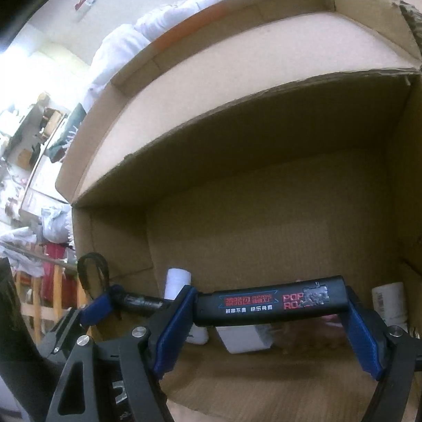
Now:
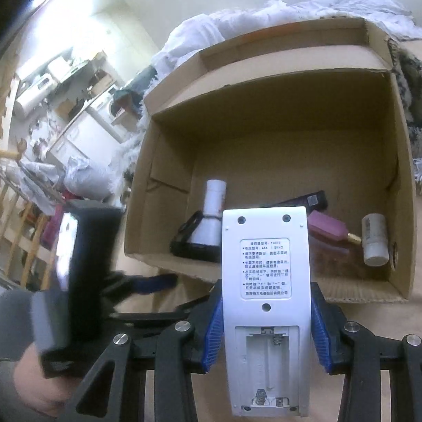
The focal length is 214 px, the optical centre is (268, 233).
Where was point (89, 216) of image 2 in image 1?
moved
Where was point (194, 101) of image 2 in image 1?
[103, 183]
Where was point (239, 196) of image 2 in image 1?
[208, 274]
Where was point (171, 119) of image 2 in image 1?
[95, 202]
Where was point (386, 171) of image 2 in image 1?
[399, 215]
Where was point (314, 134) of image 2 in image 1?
[286, 167]
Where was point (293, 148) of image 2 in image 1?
[260, 194]
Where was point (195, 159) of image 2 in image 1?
[146, 225]
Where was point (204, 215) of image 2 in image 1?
hidden
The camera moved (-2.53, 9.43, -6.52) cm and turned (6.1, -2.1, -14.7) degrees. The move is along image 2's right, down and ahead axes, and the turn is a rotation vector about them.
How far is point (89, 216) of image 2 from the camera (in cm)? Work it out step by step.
Match in image 1: it moved, so can't triangulate
Depth ≈ 8.2 cm
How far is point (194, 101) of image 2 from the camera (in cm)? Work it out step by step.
Match in image 1: (103, 183)
Lens distortion: too large to triangulate
Depth ≈ 19.8 cm
